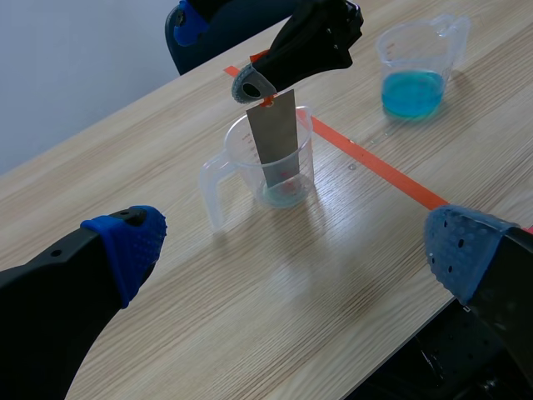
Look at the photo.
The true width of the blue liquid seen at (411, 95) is seven centimetres.
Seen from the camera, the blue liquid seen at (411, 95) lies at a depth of forty centimetres.
